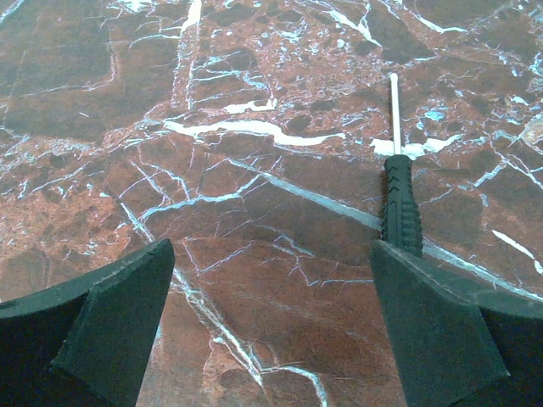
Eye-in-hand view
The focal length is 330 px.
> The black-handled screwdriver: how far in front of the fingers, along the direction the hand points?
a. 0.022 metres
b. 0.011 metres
a
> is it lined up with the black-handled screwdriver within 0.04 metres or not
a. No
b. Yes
a
